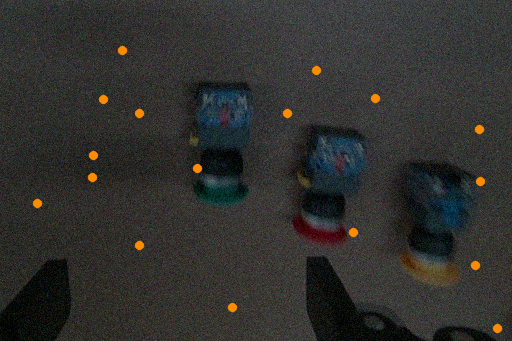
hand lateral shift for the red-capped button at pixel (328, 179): right: 9 centimetres
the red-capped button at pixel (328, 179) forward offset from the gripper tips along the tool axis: 10 centimetres
